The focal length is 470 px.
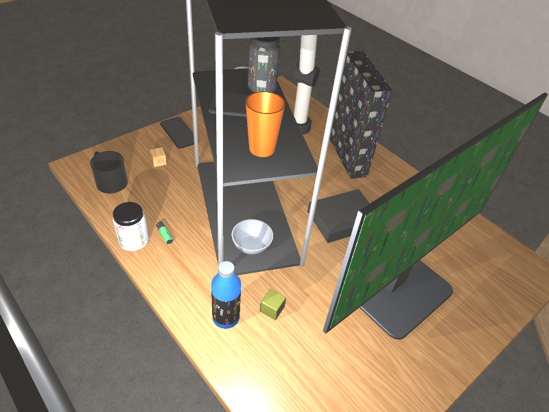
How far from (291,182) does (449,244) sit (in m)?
0.454

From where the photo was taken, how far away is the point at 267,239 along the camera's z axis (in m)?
1.157

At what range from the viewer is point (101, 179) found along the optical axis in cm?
122.5

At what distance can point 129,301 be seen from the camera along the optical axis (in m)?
1.872

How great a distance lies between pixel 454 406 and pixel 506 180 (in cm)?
137.1

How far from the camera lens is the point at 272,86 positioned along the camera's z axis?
1087 mm

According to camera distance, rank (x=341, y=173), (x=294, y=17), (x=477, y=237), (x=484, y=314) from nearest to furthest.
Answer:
(x=294, y=17) < (x=484, y=314) < (x=477, y=237) < (x=341, y=173)

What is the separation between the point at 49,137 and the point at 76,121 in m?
0.182

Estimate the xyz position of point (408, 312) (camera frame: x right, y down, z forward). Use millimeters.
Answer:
(301, 238, 1063)

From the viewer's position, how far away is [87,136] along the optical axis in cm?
255.2

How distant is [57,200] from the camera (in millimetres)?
2215

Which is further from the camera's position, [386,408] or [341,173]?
[341,173]

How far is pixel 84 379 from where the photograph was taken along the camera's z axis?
1646mm

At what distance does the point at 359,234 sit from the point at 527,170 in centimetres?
233.8

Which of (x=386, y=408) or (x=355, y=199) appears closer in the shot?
(x=386, y=408)

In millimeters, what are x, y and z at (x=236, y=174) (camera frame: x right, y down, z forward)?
(-73, -60, 904)

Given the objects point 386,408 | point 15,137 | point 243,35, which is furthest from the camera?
point 15,137

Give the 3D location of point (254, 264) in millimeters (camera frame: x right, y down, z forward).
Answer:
(-46, 138, 1125)

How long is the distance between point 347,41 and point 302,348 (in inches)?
24.16

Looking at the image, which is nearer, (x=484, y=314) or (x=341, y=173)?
(x=484, y=314)

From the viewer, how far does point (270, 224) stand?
3.987 ft

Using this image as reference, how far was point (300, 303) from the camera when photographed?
1068mm

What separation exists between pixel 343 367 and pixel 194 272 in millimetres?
396
